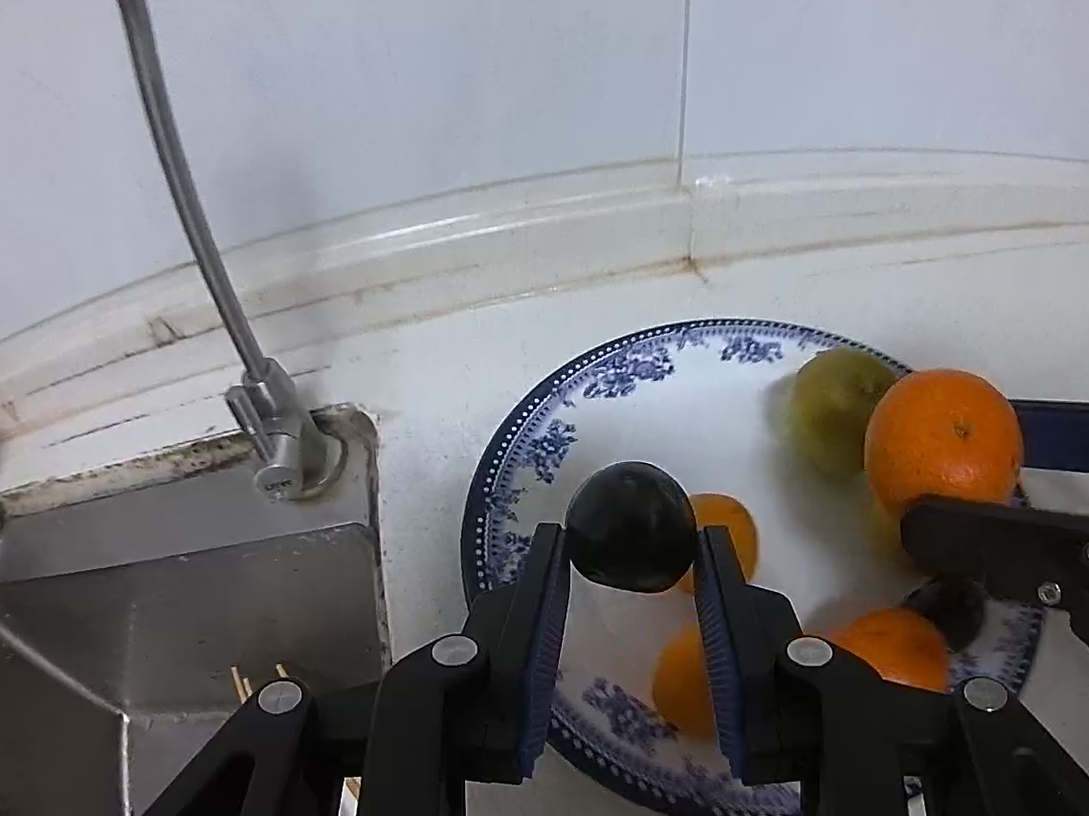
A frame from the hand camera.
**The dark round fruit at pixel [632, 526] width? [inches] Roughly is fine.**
I'd estimate 1 inch.

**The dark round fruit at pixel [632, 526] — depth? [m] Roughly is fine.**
0.12 metres, roughly.

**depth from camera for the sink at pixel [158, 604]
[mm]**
192 millimetres or so.

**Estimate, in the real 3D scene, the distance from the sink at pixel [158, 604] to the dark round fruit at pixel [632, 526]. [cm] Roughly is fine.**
It's about 24 centimetres.

